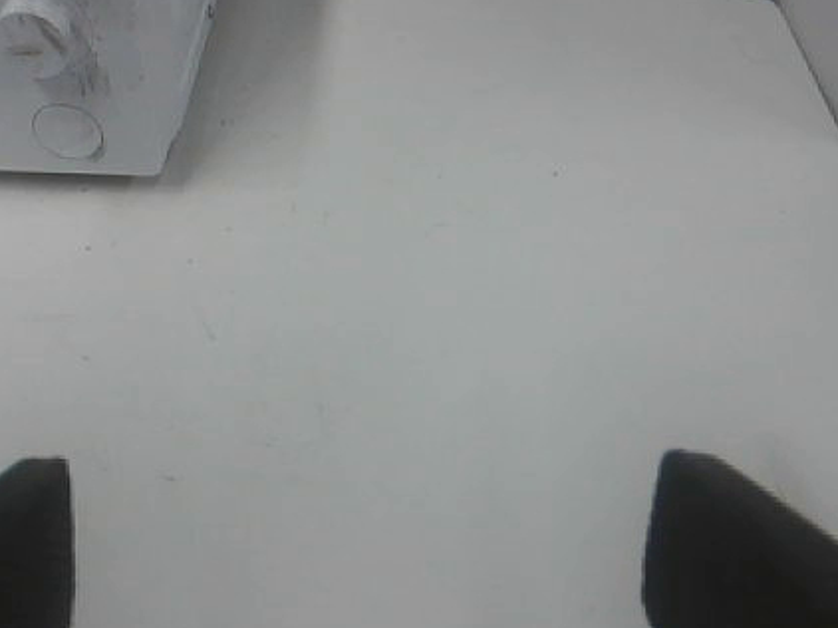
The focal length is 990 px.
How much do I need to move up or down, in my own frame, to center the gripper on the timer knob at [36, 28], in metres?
Just 0.012 m up.

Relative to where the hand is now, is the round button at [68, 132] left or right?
Pretty sure it's left.

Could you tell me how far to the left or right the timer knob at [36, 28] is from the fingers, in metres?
Approximately 0.141 m to the left.

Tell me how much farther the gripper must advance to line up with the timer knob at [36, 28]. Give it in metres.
Approximately 0.370 m.

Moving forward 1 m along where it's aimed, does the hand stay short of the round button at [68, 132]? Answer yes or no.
no

